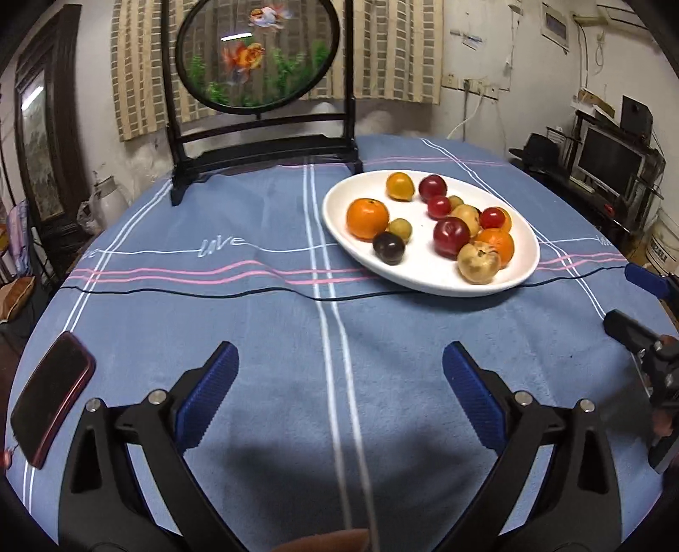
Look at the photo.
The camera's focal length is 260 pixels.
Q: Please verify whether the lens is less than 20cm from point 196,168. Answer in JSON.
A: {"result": false}
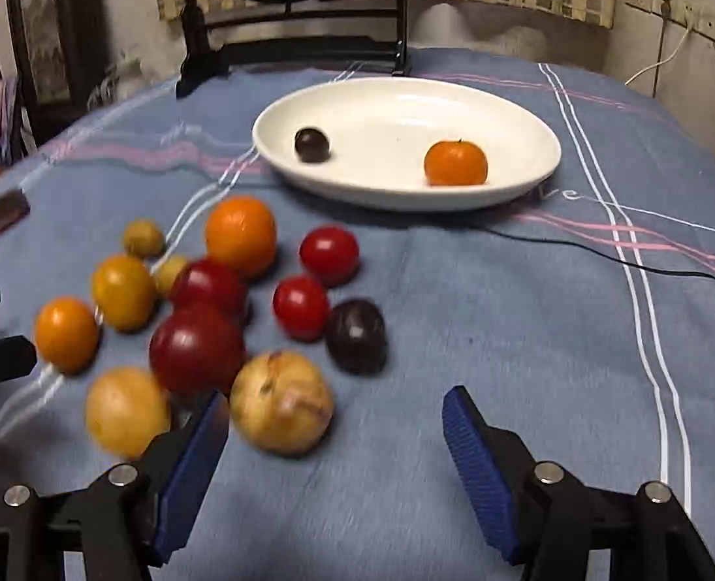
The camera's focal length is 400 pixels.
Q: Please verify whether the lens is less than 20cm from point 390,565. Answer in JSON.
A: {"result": true}
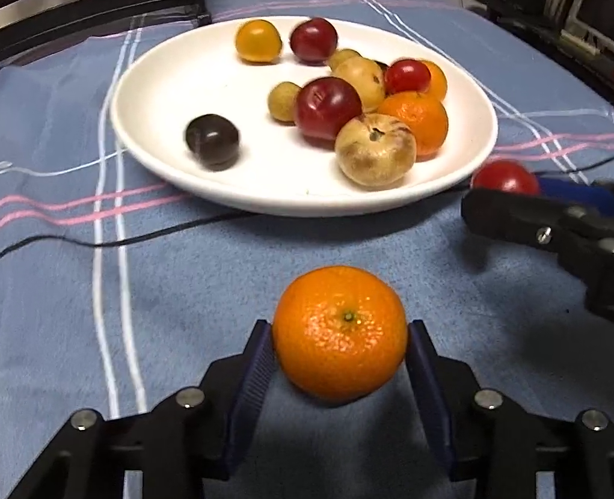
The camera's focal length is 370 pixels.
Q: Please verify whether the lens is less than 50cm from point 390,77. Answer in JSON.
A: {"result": true}
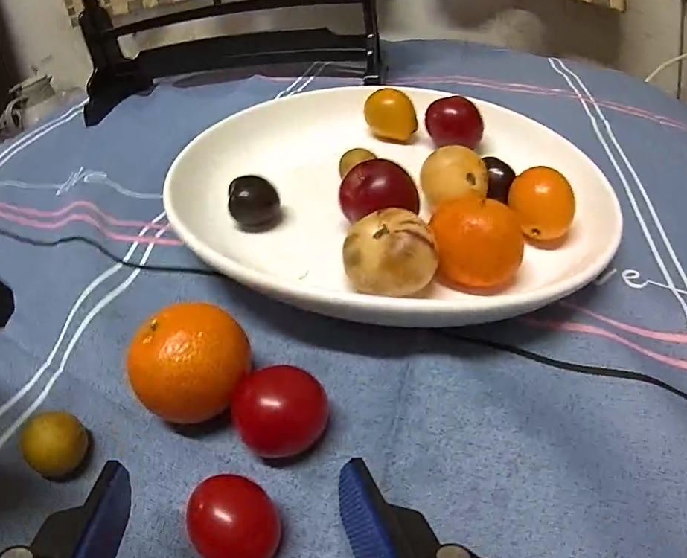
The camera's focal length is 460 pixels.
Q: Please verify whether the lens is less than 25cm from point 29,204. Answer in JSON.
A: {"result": false}
